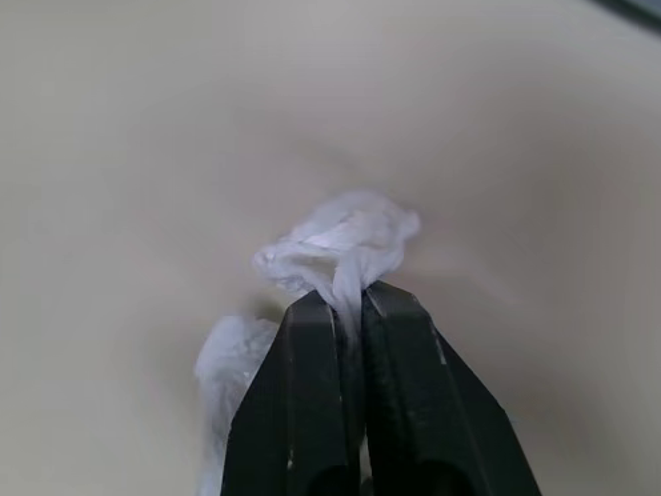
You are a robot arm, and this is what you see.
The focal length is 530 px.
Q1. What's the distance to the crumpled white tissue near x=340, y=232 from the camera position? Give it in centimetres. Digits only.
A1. 10.2

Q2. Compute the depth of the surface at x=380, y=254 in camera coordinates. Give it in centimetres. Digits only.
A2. 10.0

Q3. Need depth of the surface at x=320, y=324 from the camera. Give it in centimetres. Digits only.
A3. 7.5

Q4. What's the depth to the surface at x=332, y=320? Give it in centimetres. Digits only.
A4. 7.7

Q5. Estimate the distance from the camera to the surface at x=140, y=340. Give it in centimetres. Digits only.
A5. 10.9

